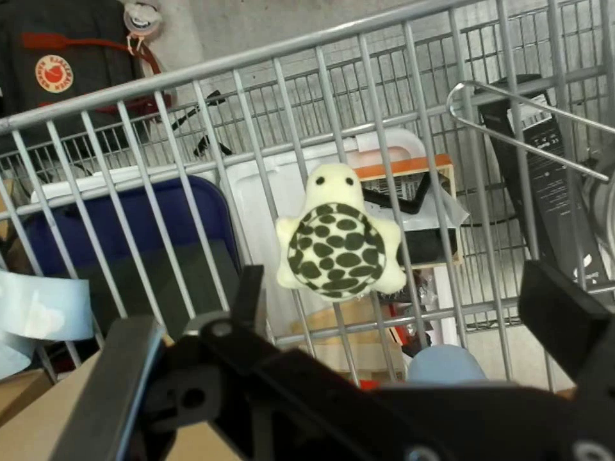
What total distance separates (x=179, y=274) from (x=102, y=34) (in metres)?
0.771

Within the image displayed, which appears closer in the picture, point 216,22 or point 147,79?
point 147,79

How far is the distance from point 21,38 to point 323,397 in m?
0.922

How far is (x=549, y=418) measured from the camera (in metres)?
0.092

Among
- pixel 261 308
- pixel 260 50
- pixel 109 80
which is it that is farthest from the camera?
pixel 109 80

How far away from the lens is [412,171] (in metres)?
0.563

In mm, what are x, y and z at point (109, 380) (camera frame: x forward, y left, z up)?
(90, 38, -29)

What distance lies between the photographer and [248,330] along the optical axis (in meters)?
0.113

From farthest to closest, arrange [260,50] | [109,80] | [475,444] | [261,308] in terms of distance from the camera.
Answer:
1. [109,80]
2. [260,50]
3. [261,308]
4. [475,444]

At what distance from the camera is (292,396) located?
0.093 metres

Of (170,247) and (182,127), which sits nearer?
(170,247)

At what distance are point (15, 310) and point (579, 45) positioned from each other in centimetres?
80.5

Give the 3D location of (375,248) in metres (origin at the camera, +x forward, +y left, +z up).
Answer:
(0.209, -0.030, -0.008)

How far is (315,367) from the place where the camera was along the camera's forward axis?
9.5 centimetres

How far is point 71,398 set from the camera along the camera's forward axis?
20.7cm

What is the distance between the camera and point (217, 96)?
0.889 meters

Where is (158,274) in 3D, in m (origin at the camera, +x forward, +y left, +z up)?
(0.277, 0.088, -0.026)

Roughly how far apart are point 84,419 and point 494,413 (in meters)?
0.076

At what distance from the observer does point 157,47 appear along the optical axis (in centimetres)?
92.3

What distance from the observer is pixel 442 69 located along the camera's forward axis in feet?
2.612

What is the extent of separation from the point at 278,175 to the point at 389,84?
313mm

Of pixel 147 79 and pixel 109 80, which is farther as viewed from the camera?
pixel 109 80
